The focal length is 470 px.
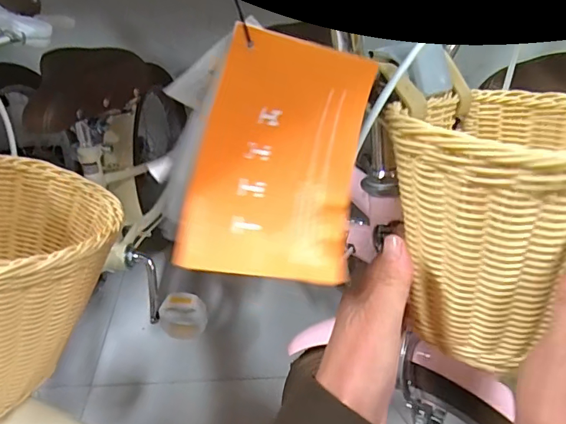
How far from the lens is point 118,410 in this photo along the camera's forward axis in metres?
0.821

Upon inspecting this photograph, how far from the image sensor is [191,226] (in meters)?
0.247

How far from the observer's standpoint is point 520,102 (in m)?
0.403

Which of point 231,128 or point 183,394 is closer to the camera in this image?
point 231,128

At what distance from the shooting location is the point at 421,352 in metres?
0.454

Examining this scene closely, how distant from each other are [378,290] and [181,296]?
0.579 m

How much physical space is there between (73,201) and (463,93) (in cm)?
36.9

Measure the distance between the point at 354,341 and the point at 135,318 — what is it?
0.810 metres

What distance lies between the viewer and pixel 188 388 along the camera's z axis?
0.832 metres

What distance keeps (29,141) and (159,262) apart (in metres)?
0.367

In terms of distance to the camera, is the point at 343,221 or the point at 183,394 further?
the point at 183,394

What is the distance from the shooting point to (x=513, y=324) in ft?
0.972

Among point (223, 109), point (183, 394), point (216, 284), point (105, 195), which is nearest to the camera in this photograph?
point (223, 109)

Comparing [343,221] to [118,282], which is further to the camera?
[118,282]

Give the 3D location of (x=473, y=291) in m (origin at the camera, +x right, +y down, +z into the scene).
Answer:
(0.120, 0.050, 0.295)

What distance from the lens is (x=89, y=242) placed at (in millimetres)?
366

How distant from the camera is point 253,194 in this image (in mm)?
261

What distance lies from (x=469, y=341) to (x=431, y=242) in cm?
7.7

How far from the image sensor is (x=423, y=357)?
1.484 ft

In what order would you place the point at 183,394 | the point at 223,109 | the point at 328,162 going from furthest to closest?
the point at 183,394 → the point at 328,162 → the point at 223,109

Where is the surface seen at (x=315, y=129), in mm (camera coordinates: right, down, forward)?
(18, -46, 263)

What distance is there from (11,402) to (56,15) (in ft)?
2.804

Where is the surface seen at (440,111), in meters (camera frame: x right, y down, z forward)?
(0.121, -0.077, 0.362)
